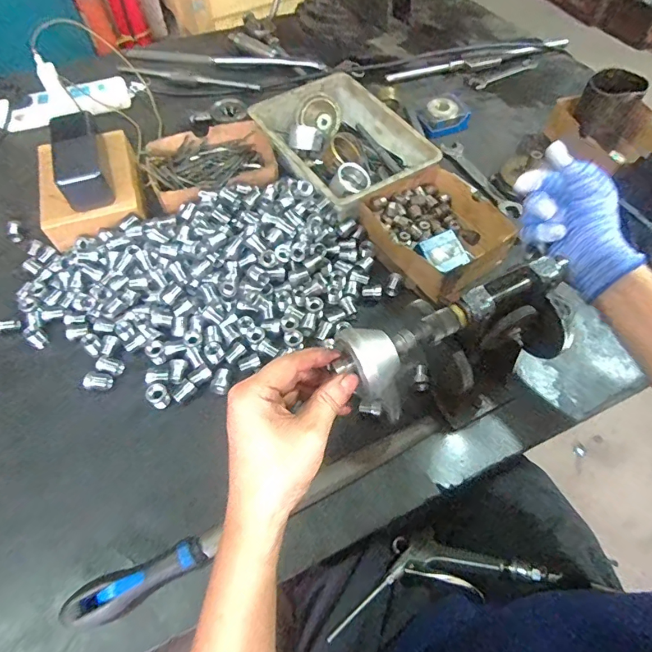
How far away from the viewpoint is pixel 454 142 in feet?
2.347

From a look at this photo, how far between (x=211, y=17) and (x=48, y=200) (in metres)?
1.707

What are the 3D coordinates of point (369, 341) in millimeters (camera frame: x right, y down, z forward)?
(30, 11, 309)

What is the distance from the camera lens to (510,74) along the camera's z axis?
0.825m

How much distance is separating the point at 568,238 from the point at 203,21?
203.0cm

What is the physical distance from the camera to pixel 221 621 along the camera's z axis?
0.248 m

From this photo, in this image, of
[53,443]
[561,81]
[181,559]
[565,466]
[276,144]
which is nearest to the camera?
[181,559]

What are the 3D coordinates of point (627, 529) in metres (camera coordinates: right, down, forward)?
(0.647, 0.437, 0.957)

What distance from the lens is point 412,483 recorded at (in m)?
0.426

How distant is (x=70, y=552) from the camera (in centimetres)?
40.6

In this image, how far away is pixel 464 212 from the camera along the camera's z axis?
599 mm

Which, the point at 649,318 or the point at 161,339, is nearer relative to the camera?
the point at 649,318

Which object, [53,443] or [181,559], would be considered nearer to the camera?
[181,559]

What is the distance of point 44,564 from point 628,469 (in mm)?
1131

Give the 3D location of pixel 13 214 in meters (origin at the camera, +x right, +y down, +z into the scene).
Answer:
(-0.459, -0.164, 0.656)

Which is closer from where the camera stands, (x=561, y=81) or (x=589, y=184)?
(x=589, y=184)

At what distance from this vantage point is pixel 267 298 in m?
0.533

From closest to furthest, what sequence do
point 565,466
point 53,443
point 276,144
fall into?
1. point 53,443
2. point 276,144
3. point 565,466

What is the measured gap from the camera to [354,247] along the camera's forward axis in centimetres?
58.3

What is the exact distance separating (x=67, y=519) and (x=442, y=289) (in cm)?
45.3

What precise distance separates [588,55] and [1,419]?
2815 millimetres

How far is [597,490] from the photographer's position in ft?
3.303

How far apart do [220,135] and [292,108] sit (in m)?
0.119
